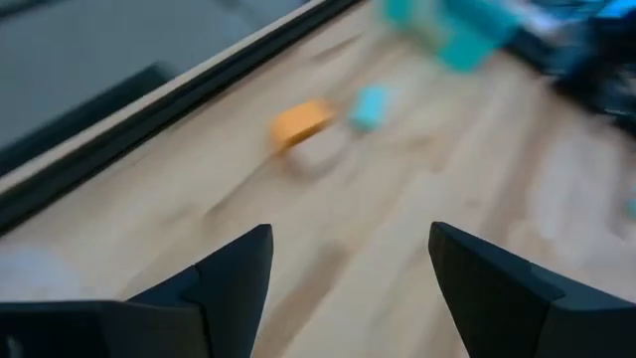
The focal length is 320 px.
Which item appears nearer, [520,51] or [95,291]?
[95,291]

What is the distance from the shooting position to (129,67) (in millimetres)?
1343

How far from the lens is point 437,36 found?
1.540 ft

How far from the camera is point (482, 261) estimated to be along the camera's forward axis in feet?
0.251

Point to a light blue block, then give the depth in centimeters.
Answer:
(370, 104), 39.1 centimeters

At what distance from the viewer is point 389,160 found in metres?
0.378

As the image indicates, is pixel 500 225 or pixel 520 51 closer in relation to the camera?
pixel 500 225

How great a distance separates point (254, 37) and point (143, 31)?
1.374 m

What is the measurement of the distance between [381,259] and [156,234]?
0.208 metres

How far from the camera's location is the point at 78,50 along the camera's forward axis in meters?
1.324

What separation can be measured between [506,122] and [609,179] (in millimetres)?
168

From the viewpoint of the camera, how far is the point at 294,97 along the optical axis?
38.7 cm

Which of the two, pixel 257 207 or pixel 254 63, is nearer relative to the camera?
pixel 257 207

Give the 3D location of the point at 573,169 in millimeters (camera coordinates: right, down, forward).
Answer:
(356, -18, 449)

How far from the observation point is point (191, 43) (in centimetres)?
148.8

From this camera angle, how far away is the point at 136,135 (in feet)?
1.006

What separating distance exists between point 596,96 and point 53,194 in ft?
2.379

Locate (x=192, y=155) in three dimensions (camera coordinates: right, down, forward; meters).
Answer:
(-0.129, -0.027, 0.321)

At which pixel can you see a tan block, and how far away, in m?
(318,155), 0.323 m

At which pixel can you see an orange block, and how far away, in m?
[301,121], 0.335 m
